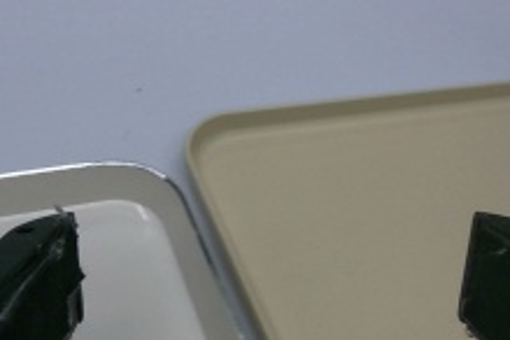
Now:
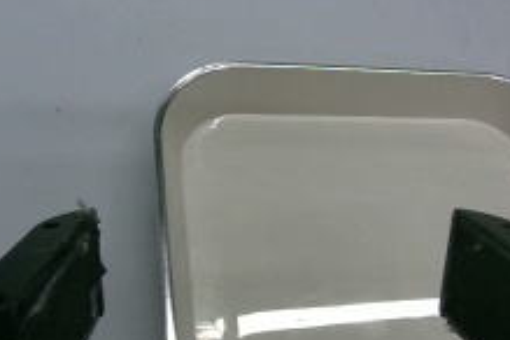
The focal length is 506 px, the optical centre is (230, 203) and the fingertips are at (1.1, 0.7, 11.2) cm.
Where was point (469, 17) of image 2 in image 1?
[131, 115]
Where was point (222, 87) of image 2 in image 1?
out of view
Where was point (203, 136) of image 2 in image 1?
out of view
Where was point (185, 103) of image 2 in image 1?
out of view
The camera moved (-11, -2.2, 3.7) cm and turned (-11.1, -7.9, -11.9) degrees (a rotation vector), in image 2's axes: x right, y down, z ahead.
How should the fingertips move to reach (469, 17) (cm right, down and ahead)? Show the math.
Match in image 1: (131, 115)
Lens distortion: small
Corrected for the turn = (131, 115) rotated by (11.1, 7.9, 11.9) degrees = (230, -1)
Parallax in x = 230 - 469 = -239 px
Pixels from centre = 230 - 230 = 0 px
Depth = (focal length * move right - pixels from centre * move ahead) / parallax = (506 * (-11) - 0 * 3.7) / (-239) = (-5566 - 0) / (-239) = -5566 / (-239) = 23.3 cm
Right of the camera: about 11.1 cm
Down from the camera: about -8.7 cm
From the fingertips = (right, down, depth) - fingertips = (11.1, -8.7, 23.3) - (1.1, 0.7, 11.2) = (10.0, -9.4, 12.1) cm
Would closing now pinch that exact spot? no
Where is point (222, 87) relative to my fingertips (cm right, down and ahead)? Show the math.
Match in image 1: out of view, so can't triangulate
Depth: about 17.0 cm
Right of the camera = (x - centre x) * depth / focal length = (222 - 230) * 17.0 / 506 = -0.3 cm
Down from the camera = (y - centre y) * depth / focal length = (87 - 203) * 17.0 / 506 = -3.9 cm
From the fingertips = (right, down, depth) - fingertips = (-0.3, -3.9, 17.0) - (1.1, 0.7, 11.2) = (-1.4, -4.6, 5.8) cm
Would closing now pinch that exact spot? no
